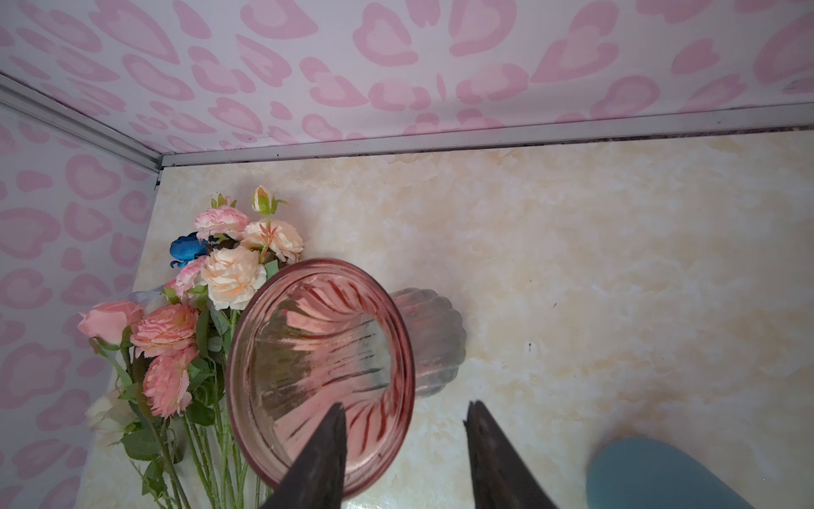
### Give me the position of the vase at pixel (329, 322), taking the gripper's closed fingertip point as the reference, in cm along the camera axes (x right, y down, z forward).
[-4.0, -1.6, 6.1]

